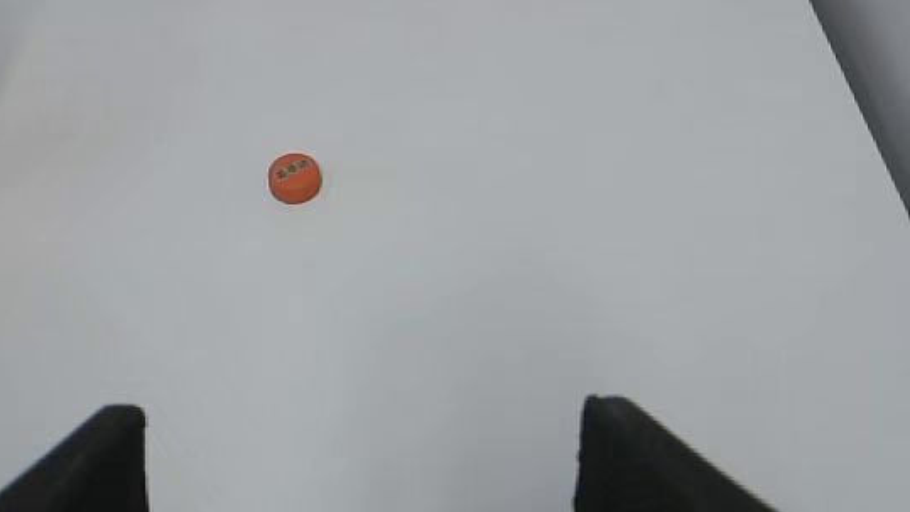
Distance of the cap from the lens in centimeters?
45.3 cm

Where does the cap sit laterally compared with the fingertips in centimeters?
3.3 cm left

